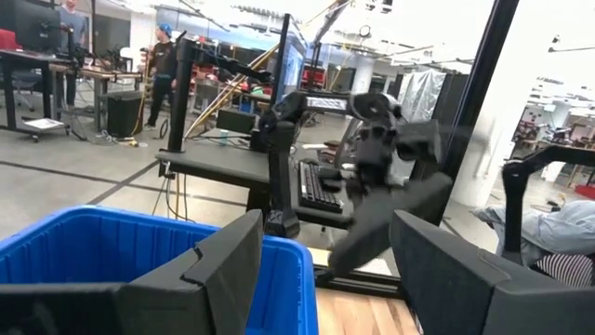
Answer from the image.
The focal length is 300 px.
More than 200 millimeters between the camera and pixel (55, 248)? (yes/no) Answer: yes
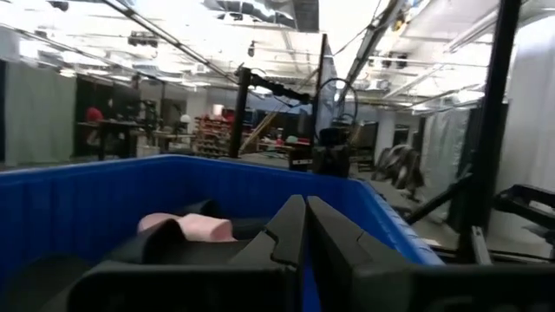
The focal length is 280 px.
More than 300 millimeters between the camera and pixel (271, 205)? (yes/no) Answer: yes
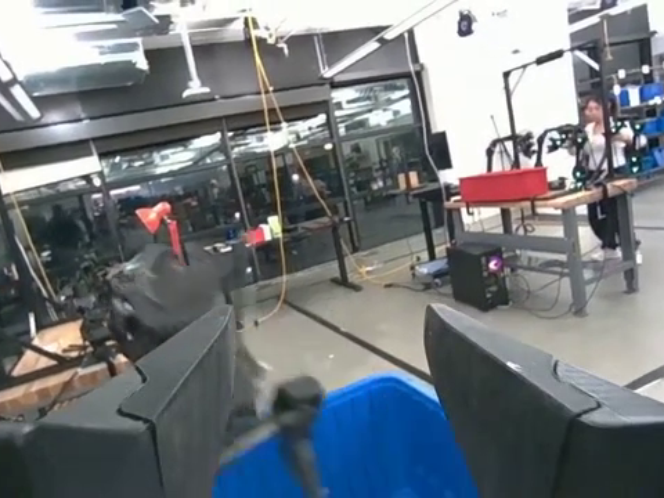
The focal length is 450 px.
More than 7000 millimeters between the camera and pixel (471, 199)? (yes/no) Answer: no
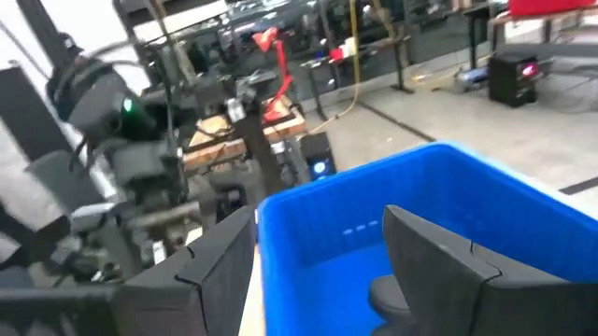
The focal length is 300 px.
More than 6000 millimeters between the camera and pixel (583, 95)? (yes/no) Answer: no
